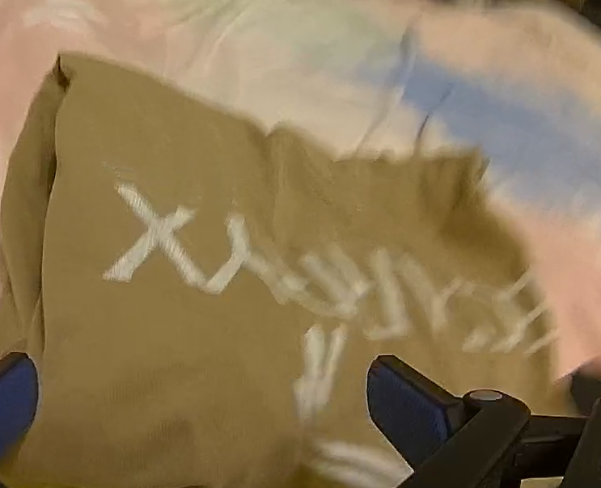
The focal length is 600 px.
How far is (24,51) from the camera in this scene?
1.167ft

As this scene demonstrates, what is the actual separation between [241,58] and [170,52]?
5.6cm

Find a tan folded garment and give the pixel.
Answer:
(222,287)

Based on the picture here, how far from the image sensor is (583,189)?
0.49 m

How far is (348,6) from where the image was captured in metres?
0.58

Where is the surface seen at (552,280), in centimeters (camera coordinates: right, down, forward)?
(16.5, 2.5, 36.8)

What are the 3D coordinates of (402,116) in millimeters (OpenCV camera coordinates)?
(81, -98, 462)

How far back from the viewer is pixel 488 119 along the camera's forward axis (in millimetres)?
519

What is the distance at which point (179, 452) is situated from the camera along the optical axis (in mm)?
172

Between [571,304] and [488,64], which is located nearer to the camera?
[571,304]

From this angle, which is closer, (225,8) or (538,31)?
(225,8)

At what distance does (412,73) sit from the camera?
527mm

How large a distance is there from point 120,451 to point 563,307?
0.939ft

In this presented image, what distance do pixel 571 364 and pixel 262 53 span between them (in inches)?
12.71

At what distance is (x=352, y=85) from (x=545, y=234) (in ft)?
0.62

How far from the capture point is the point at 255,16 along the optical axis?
19.98 inches

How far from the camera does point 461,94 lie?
0.54 m

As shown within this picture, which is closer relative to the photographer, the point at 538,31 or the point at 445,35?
the point at 445,35
